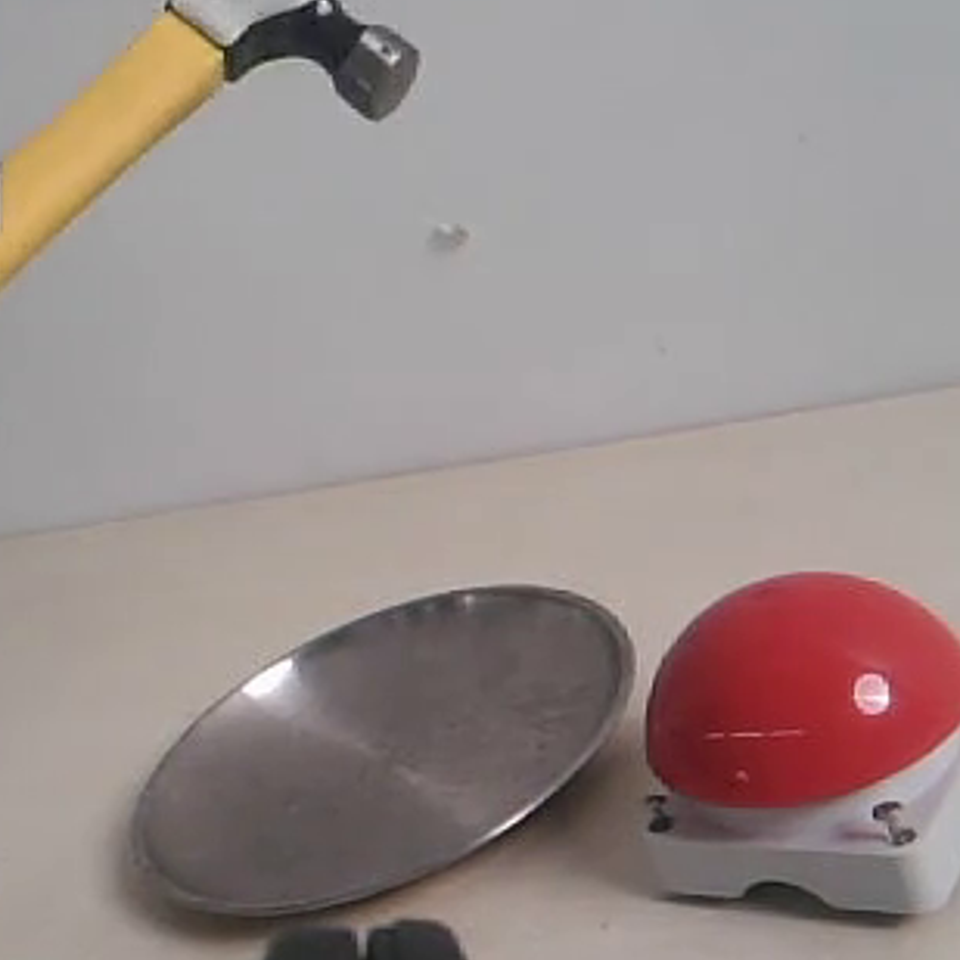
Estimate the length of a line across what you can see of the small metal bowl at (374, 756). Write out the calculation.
Real size ≈ 20.2 cm
Edges: (143, 872), (623, 631)
Size in the image = √((623 - 143)² + (872 - 631)²) = 537 px
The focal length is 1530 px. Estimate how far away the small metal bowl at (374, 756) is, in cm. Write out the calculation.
Distance = focal length × real size / size in the image = 1530 × 20.2 / 537 = 57.6 cm
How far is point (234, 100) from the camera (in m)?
0.777
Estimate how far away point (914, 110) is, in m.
0.625
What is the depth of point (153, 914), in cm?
56.6
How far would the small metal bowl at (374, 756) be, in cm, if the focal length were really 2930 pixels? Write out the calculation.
Distance = focal length × real size / size in the image = 2930 × 20.2 / 537 = 110.2 cm
